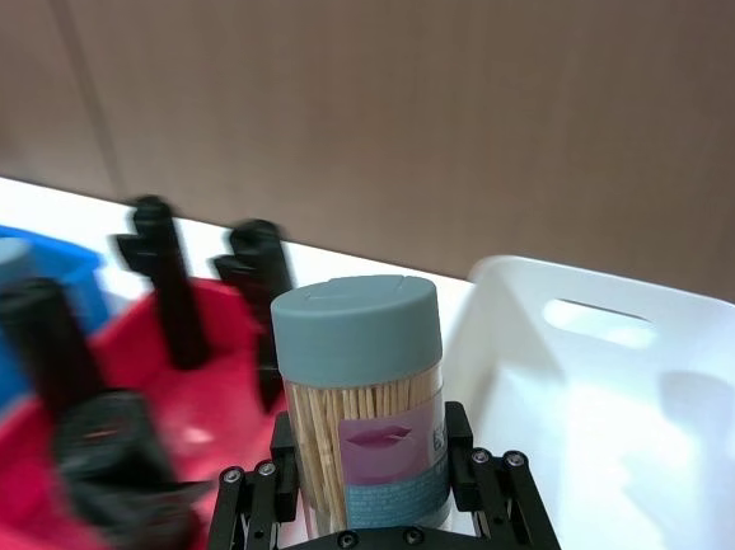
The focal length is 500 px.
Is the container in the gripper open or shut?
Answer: It is shut, with its lid on.
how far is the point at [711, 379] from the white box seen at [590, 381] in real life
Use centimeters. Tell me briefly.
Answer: Estimated: 8.6 cm.
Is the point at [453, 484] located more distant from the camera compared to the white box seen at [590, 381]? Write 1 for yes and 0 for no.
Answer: 0
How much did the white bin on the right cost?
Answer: Can't tell from the photo.
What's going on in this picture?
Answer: A black gripper holds a clear container of toothpicks with a grey-blue lid, with a white bin to the right and a red bin holding dark objects to the left.
